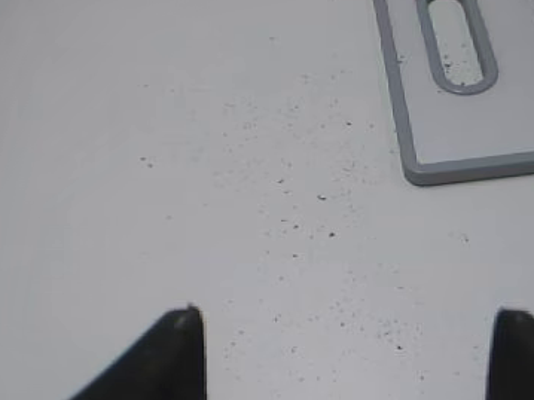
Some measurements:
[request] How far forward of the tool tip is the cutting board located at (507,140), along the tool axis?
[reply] 29.4 centimetres
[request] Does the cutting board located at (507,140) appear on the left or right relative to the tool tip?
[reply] right
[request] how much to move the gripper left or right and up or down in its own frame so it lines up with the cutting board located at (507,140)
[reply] right: 9.5 centimetres, down: 5.7 centimetres
